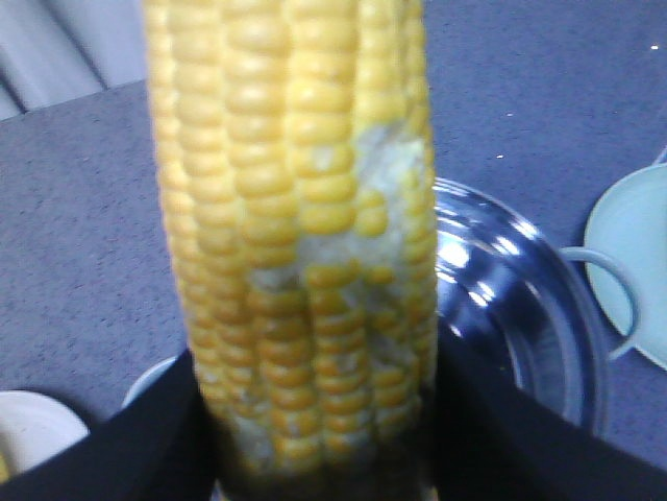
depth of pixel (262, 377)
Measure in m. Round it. 0.08 meters
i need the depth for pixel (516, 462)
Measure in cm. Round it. 7 centimeters
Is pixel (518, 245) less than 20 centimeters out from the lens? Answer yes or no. no
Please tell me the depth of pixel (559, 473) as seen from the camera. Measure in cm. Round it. 6 centimeters
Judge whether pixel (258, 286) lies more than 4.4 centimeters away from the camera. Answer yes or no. yes
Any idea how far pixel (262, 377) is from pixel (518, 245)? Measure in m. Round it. 0.26 meters
